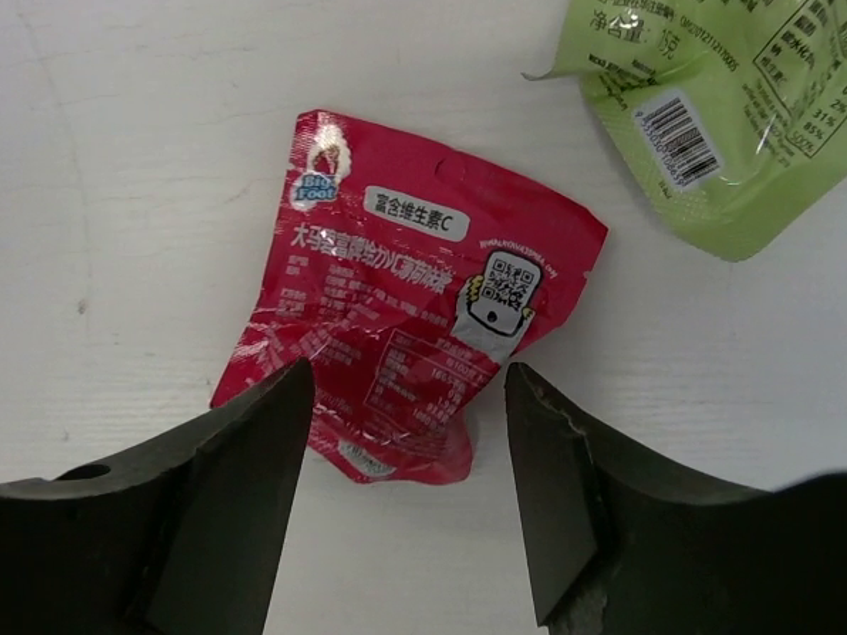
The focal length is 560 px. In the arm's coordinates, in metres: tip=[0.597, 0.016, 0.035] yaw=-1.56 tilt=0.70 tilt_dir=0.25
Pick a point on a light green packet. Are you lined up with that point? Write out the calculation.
Light green packet: pixel (716, 93)
Going straight down, the gripper lands at: (409, 375)
Gap right in the image ≈ 0.070 m
Gap up in the image ≈ 0.070 m
Image right, in the arm's axes = (cos(yaw), sin(yaw)) = (cos(-1.56), sin(-1.56)) = (0.011, -1.000)
Image up, in the arm's axes = (-sin(yaw), cos(yaw)) = (1.000, 0.011)
Move = gap right · image right + gap up · image up = 0.070 · (0.011, -1.000) + 0.070 · (1.000, 0.011) = (0.071, -0.069) m
Goal = tip + move = (0.597, 0.016) + (0.071, -0.069) = (0.668, -0.053) m
Length of the move = √(0.071² + (-0.069)²) = 0.099 m
Lined up (within 0.02 m)? 0.099 ≥ 0.02, so no
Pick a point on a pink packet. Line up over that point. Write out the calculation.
Pink packet: pixel (404, 299)
Going straight down, the gripper lands at: (409, 375)
Gap right in the image ≈ -0.001 m
Gap up in the image ≈ 0.022 m
Image right, in the arm's axes = (cos(yaw), sin(yaw)) = (cos(-1.56), sin(-1.56)) = (0.011, -1.000)
Image up, in the arm's axes = (-sin(yaw), cos(yaw)) = (1.000, 0.011)
Move = gap right · image right + gap up · image up = -0.001 · (0.011, -1.000) + 0.022 · (1.000, 0.011) = (0.022, 0.001) m
Goal = tip + move = (0.597, 0.016) + (0.022, 0.001) = (0.619, 0.017) m
Length of the move = √(0.022² + 0.001²) = 0.022 m
Lined up before moving (within 0.02 m)? 0.022 ≥ 0.02, so no
